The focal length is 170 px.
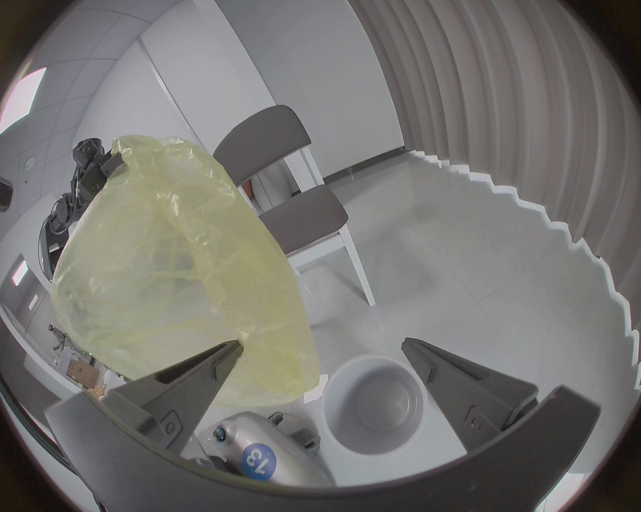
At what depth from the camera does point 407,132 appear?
150.3 cm

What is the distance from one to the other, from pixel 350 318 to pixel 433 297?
0.353m

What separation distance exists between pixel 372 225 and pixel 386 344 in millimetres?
728

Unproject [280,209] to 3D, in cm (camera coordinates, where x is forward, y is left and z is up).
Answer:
(66.4, 16.0, 18.5)

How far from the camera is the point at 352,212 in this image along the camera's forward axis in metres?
1.268

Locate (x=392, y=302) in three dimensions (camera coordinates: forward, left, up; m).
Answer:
(0.670, -0.292, -0.190)

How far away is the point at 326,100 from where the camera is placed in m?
1.348

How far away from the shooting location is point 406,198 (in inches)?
44.00

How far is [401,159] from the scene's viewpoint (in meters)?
1.639

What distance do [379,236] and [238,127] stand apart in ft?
2.865

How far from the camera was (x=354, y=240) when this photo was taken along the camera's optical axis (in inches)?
40.95

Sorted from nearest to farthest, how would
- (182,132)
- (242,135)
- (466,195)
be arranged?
(242,135) → (466,195) → (182,132)

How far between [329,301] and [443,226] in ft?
2.383

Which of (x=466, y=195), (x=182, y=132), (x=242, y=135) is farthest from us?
(x=182, y=132)

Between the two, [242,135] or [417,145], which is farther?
[417,145]

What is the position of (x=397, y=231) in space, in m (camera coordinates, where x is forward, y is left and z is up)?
(0.938, -0.435, 0.142)

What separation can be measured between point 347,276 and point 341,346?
0.351m

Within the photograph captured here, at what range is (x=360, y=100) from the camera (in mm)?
1353

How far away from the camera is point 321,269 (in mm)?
987

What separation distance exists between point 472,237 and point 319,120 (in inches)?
66.13

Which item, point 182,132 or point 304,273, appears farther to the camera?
point 182,132

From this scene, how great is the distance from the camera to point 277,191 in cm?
118.6

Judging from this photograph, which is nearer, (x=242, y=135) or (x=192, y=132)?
(x=242, y=135)
